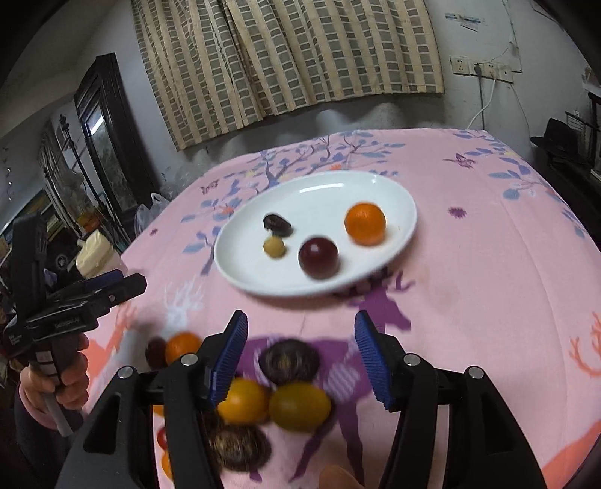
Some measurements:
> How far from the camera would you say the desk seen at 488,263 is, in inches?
About 7.0 in from the camera.
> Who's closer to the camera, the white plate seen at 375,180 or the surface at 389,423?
Pretty sure it's the surface at 389,423.
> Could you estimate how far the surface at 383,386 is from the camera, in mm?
The depth is 66 mm.
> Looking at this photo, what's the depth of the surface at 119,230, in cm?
162.4 cm or so.
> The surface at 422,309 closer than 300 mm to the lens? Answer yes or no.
yes
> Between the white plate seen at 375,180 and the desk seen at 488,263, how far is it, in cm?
About 19.7 cm.
